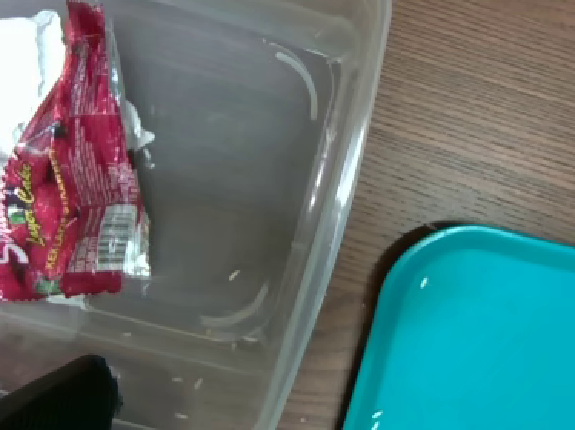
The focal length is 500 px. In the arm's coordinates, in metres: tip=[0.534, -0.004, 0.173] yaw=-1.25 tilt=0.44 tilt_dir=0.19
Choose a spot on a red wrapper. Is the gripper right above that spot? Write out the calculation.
Red wrapper: pixel (66, 228)
Spot straight below the gripper: (331, 262)
Gap right in the picture ≈ -0.121 m
Gap up in the picture ≈ 0.020 m
Picture right, in the arm's axes = (cos(yaw), sin(yaw)) = (cos(-1.25), sin(-1.25)) = (0.315, -0.949)
Picture up, in the arm's axes = (-sin(yaw), cos(yaw)) = (0.949, 0.315)
Move = gap right × picture right + gap up × picture up = -0.121 × (0.315, -0.949) + 0.020 × (0.949, 0.315) = (-0.019, 0.121) m
New position = tip + move = (0.534, -0.004) + (-0.019, 0.121) = (0.515, 0.117) m
Distance to move = √((-0.019)² + 0.121²) = 0.122 m
Lined up (within 0.02 m)? 0.122 ≥ 0.02, so no
